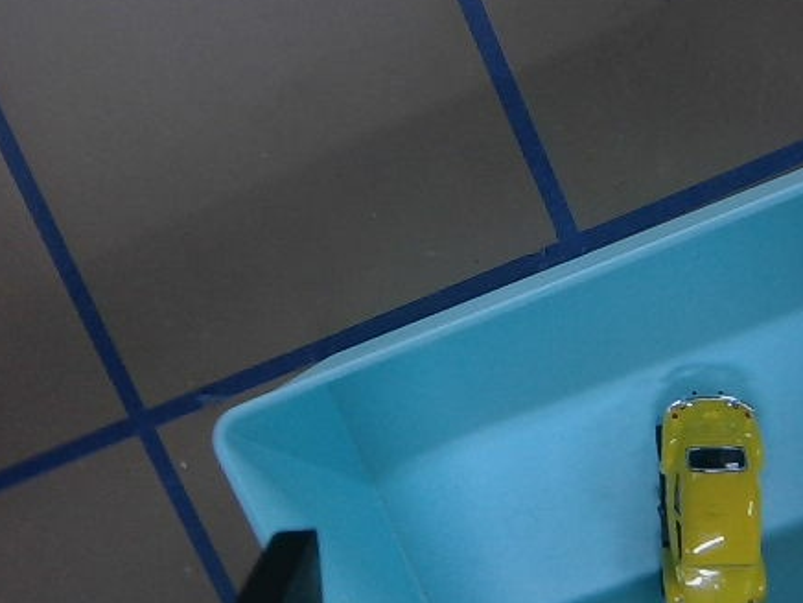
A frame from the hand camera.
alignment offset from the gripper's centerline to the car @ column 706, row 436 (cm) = 7.3 to the right, then 5.0 down
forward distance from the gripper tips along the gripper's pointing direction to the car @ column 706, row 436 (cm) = 21.5
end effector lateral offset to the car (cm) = 7.3 to the right
